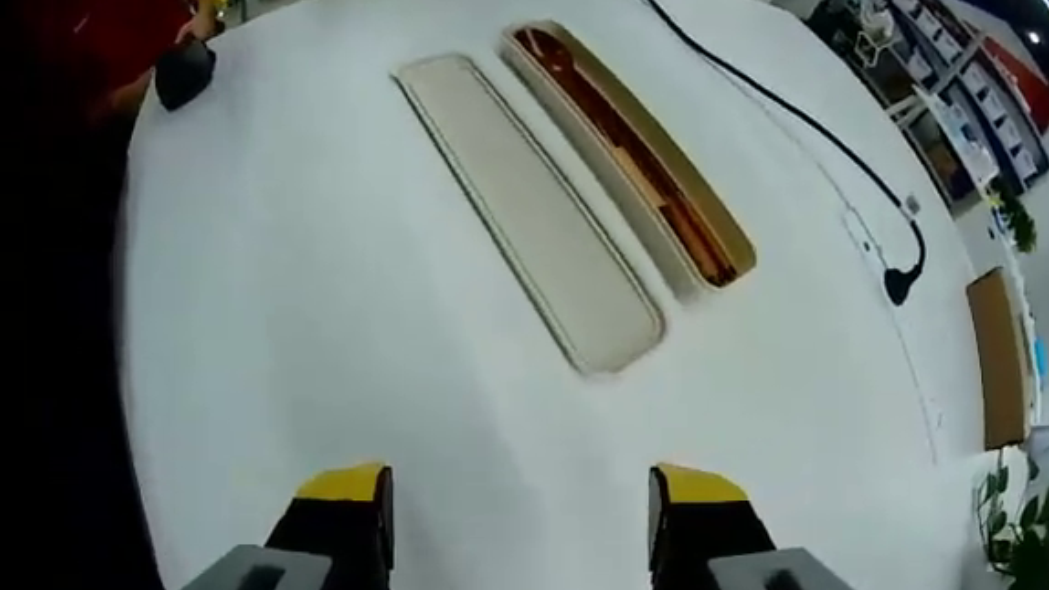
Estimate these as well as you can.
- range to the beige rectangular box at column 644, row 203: 19.5 cm
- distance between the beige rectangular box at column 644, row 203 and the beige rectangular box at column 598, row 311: 6.5 cm
